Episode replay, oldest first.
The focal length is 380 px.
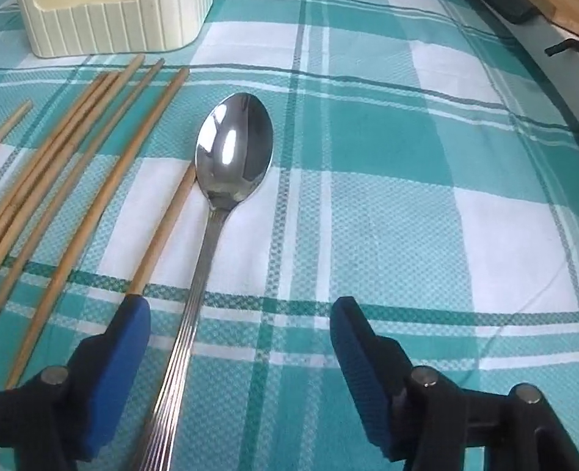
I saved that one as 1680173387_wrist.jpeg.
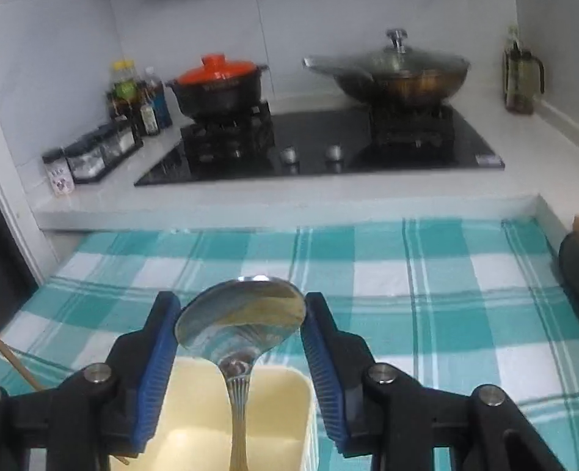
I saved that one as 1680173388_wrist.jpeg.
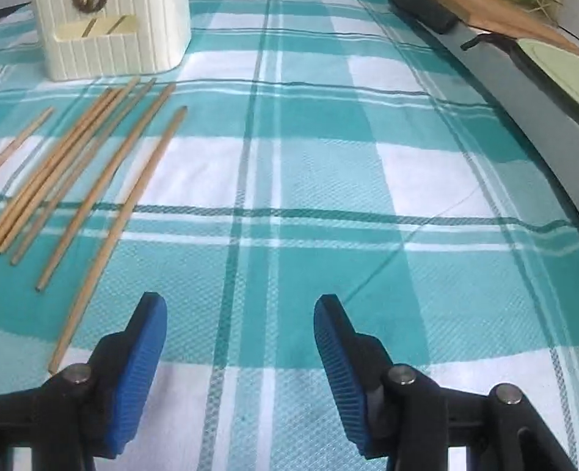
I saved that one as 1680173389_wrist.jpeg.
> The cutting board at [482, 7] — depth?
15.7 in
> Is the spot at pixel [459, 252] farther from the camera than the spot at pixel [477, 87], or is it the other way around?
the spot at pixel [477, 87]
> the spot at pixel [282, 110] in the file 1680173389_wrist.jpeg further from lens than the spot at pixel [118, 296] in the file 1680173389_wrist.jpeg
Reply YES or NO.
YES
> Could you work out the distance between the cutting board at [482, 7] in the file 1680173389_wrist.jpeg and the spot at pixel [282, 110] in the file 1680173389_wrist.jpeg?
14.2 in
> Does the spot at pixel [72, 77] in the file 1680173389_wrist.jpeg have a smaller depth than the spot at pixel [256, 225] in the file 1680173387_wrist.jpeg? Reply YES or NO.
NO
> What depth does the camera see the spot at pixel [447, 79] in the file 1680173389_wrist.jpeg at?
15.3 in
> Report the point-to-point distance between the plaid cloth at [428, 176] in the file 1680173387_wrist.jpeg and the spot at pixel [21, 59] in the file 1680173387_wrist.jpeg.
13.6 in
